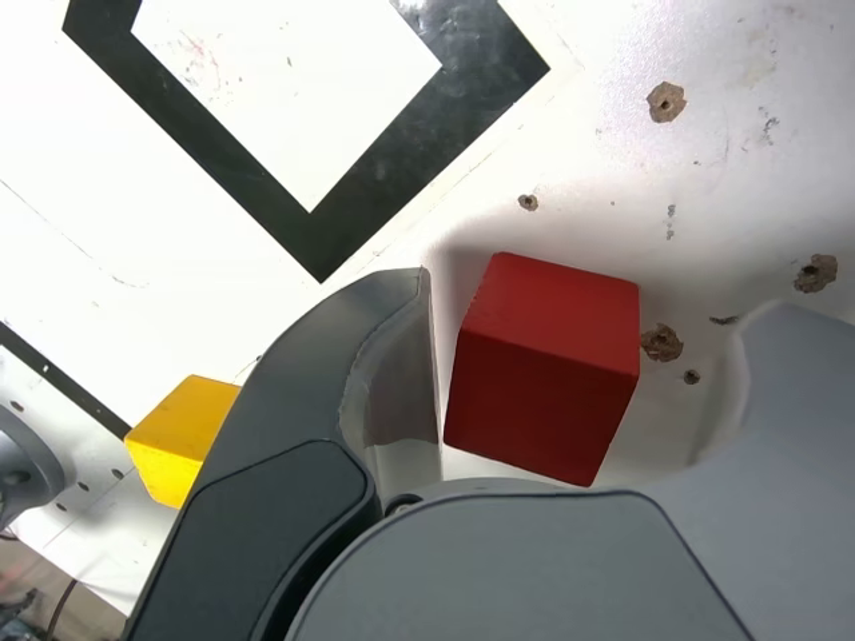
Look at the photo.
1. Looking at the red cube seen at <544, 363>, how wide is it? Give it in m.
approx. 0.04 meters
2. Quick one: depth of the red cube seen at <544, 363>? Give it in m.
approx. 0.12 meters
